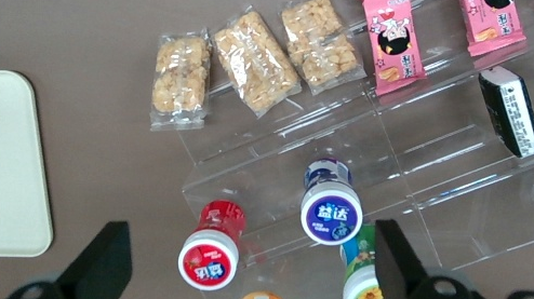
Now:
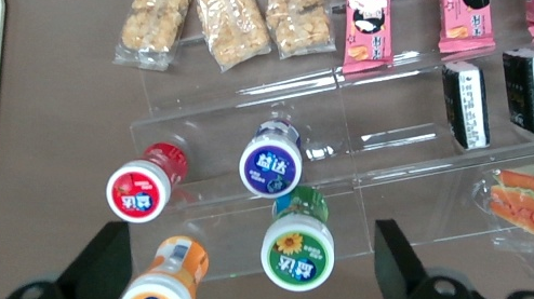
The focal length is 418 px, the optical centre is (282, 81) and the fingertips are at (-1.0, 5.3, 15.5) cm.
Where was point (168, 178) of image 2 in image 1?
[233, 242]
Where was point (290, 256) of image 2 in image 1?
out of view
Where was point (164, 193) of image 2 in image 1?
[234, 258]
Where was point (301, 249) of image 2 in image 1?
out of view
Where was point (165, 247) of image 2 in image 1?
out of view
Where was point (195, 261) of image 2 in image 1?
out of view
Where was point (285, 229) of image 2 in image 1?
[364, 284]
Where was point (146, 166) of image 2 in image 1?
[210, 236]
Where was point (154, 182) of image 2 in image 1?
[221, 251]
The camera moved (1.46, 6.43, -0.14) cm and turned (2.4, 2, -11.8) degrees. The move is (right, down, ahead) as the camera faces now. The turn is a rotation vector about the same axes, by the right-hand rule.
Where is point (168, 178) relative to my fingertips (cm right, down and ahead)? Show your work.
In image 1: (233, 242)
Lens distortion: small
With the camera's turn undone = (233, 242) rotated by (-2.4, -2, 11.8) degrees = (183, 248)
Disparity in y = 248 - 178 = 70 px
Pixels from centre = 248 - 81 = 167 px
Depth = (focal length * move down - pixels from centre * move ahead) / disparity = (418 * 6.43 - 167 * (-0.14)) / 70 = (2687.74 - (-23.38)) / 70 = 2711.12 / 70 = 38.7 cm
Right of the camera = (x - centre x) * depth / focal length = (168 - 282) * 38.7 / 418 = -10.6 cm
Down from the camera = (y - centre y) * depth / focal length = (178 - 81) * 38.7 / 418 = 9.0 cm
Offset = (right, down, depth) - fingertips = (-10.6, 9.0, 38.7) - (-1.0, 5.3, 15.5) = (-9.6, 3.7, 23.2) cm
If I closed now, would that point be between the fingertips? no
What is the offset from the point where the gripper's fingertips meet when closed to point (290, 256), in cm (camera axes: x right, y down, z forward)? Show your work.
In image 1: out of view, so can't triangulate
Depth ~ 30.6 cm
Right of the camera = (x - centre x) * depth / focal length = (290 - 282) * 30.6 / 418 = 0.6 cm
Down from the camera = (y - centre y) * depth / focal length = (256 - 81) * 30.6 / 418 = 12.8 cm
Offset = (right, down, depth) - fingertips = (0.6, 12.8, 30.6) - (-1.0, 5.3, 15.5) = (1.6, 7.5, 15.1) cm
If I closed now, would that point be between the fingertips? no
